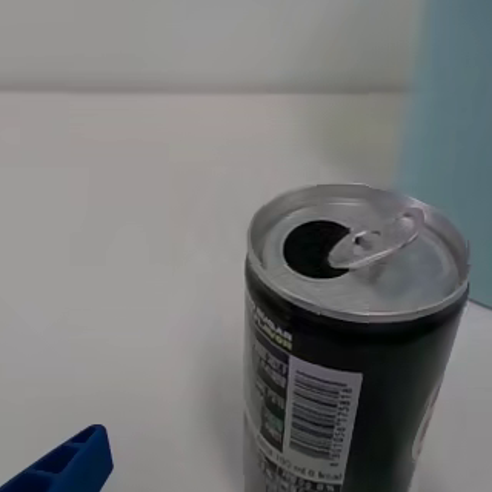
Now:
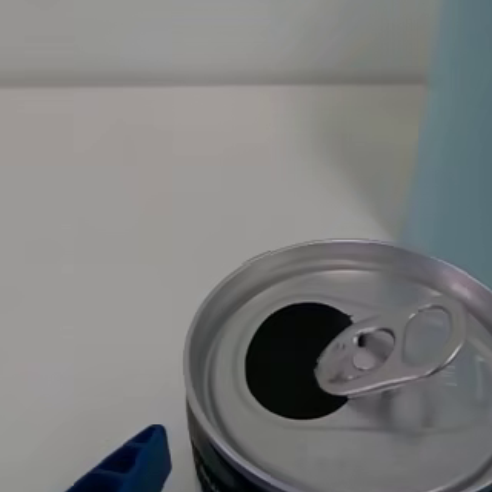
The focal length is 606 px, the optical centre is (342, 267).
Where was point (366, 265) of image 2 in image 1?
[360, 200]
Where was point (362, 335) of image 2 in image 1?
[357, 237]
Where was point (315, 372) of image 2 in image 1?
[328, 259]
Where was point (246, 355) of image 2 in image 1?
[284, 245]
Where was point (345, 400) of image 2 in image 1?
[347, 270]
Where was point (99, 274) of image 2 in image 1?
[132, 245]
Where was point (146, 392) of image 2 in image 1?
[178, 333]
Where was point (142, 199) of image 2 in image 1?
[164, 186]
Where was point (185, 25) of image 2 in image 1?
[198, 39]
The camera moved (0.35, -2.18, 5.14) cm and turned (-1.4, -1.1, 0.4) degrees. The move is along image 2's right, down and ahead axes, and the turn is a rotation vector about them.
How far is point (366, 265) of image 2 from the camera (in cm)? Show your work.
Same point in image 1: (360, 200)
Lens distortion: small
Corrected for the turn = (360, 200) rotated by (1.4, 1.1, -0.4) degrees = (371, 185)
Disparity in y = 185 - 265 = -80 px
Pixels from centre = 185 - 267 = -82 px
Depth = (focal length * move down - pixels from centre * move ahead) / disparity = (606 * (-2.18) - (-82) * 5.14) / (-80) = (-1321.08 - (-421.48)) / (-80) = -899.6 / (-80) = 11.2 cm
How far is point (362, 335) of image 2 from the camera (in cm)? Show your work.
Same point in image 1: (357, 237)
Lens distortion: small
Corrected for the turn = (357, 237) rotated by (1.4, 1.1, -0.4) degrees = (368, 222)
Disparity in y = 222 - 335 = -113 px
Pixels from centre = 222 - 267 = -45 px
Depth = (focal length * move down - pixels from centre * move ahead) / disparity = (606 * (-2.18) - (-45) * 5.14) / (-113) = (-1321.08 - (-231.3)) / (-113) = -1089.78 / (-113) = 9.6 cm
